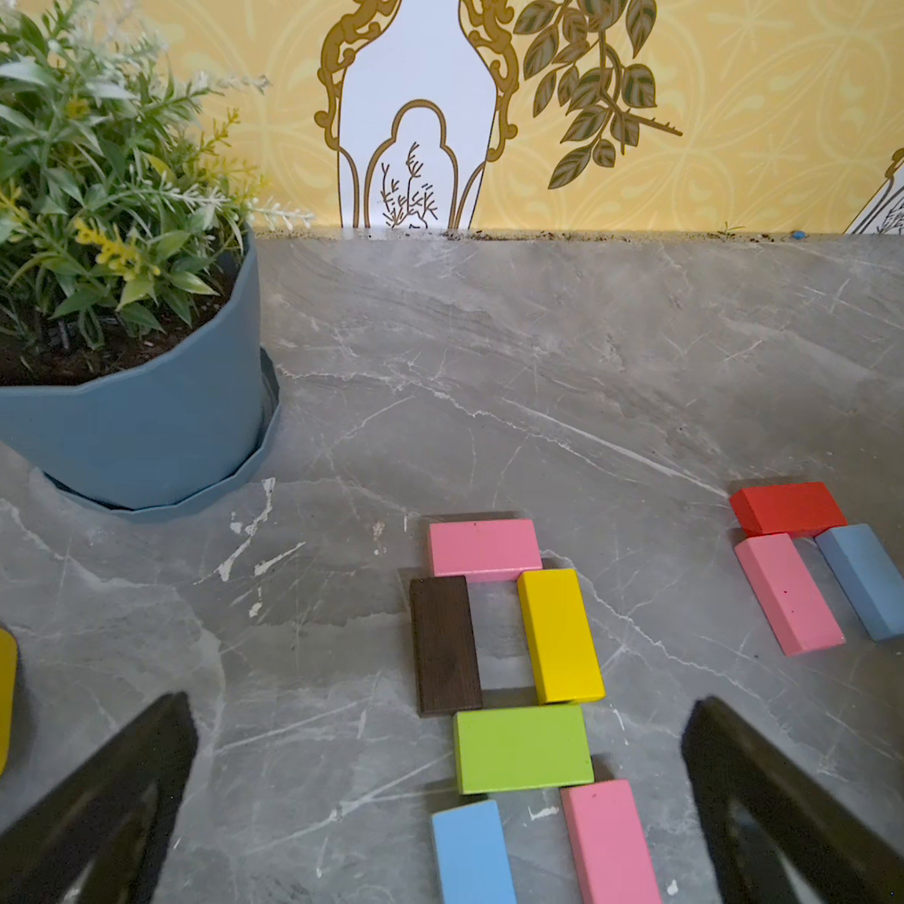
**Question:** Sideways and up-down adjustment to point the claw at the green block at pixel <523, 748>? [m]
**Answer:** 0.042m right / 0.132m down

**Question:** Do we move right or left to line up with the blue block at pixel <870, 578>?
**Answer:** right

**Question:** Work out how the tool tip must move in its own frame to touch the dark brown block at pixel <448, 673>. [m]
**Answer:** 0.009m right / 0.114m down / 0.104m forward

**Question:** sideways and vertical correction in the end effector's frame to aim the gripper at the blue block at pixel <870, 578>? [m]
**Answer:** 0.252m right / 0.111m down

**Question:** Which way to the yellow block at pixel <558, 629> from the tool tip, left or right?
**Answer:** right

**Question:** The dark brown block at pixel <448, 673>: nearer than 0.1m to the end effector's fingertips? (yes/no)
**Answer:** no

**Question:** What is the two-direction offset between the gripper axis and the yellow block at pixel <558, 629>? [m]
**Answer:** 0.065m right / 0.109m down

